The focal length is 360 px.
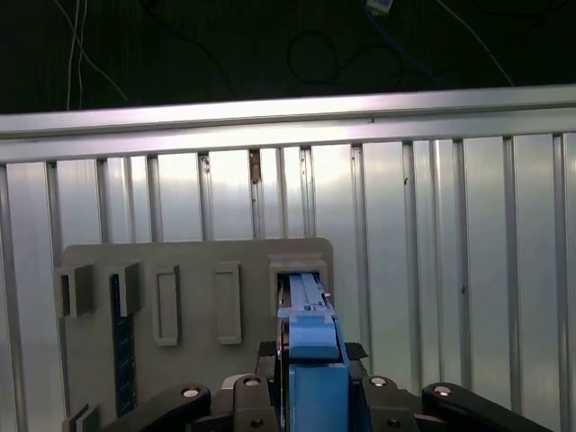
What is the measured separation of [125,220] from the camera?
279 millimetres

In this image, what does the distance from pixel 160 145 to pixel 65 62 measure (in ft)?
3.550

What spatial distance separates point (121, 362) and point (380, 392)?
21.8 cm

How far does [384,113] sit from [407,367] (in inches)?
7.92

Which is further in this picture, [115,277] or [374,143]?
[374,143]

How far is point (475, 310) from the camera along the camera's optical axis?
282mm

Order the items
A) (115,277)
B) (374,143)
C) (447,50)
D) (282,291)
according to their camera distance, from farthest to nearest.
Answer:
(447,50), (374,143), (115,277), (282,291)

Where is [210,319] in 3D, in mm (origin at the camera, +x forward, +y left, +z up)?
(272, 58, -75)

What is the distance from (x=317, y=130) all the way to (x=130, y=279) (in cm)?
18.0

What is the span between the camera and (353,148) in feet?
0.928

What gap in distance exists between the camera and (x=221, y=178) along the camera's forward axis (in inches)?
10.96

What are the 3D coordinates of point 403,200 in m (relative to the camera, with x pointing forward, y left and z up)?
(0.280, -0.092, 0.015)

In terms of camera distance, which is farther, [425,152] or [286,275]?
[425,152]

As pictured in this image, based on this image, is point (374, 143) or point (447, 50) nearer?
point (374, 143)

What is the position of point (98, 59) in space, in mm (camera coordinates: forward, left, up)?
(1082, 573, 490)

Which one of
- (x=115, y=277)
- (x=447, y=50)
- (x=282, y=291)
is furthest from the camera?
(x=447, y=50)

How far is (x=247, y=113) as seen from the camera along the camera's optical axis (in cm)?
27.5

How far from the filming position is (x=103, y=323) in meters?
0.273

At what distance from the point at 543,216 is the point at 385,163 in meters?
0.133

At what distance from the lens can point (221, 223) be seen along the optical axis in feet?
0.917

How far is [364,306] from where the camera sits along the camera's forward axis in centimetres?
28.3

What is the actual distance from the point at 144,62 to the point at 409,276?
108.8 cm

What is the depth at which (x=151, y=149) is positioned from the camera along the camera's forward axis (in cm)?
27.7
